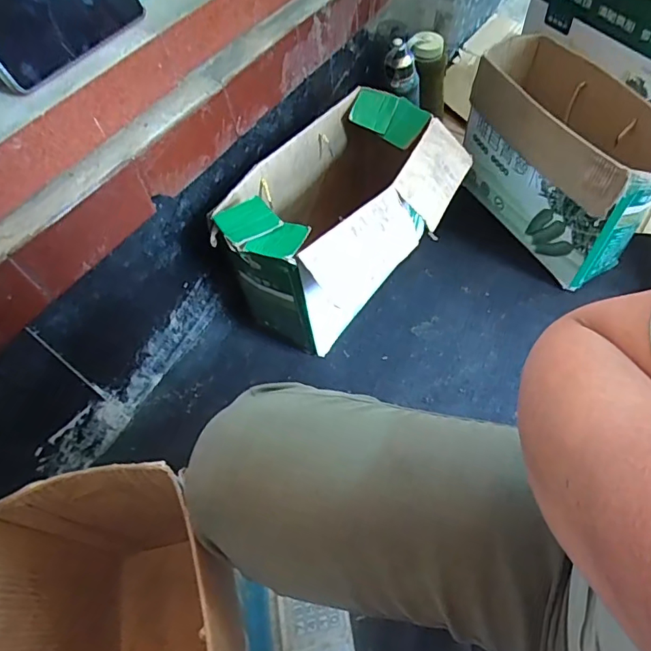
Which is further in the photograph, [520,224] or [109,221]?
[520,224]

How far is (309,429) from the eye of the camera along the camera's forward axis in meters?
0.350

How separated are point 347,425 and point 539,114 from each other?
2.112 ft

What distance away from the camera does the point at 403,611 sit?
365mm

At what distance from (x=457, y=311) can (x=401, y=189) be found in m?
0.271

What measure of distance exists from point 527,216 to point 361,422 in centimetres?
67.7

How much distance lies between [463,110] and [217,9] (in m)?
0.778

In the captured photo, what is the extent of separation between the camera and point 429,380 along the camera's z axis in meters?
0.820

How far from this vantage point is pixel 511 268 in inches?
36.09

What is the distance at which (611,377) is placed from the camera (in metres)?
0.197

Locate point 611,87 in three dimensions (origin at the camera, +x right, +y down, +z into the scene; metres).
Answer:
(0.491, -0.408, 0.811)

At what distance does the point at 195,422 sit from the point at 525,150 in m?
0.712

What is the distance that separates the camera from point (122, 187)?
549 mm

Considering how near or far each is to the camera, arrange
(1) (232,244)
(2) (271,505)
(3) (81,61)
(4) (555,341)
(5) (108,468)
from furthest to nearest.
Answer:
(1) (232,244) → (3) (81,61) → (5) (108,468) → (2) (271,505) → (4) (555,341)

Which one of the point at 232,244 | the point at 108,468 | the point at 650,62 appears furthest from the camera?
the point at 650,62

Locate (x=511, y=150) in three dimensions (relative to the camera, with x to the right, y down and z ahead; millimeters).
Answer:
(322, -300, 836)

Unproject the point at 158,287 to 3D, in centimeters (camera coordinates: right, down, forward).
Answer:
(-22.3, -5.2, 72.9)

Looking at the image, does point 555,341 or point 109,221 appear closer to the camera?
point 555,341

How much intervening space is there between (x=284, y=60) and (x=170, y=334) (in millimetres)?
416

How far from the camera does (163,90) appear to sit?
1.915 feet

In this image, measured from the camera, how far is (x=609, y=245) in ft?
2.606

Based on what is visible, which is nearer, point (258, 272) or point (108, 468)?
point (108, 468)

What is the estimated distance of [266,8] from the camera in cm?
64.6
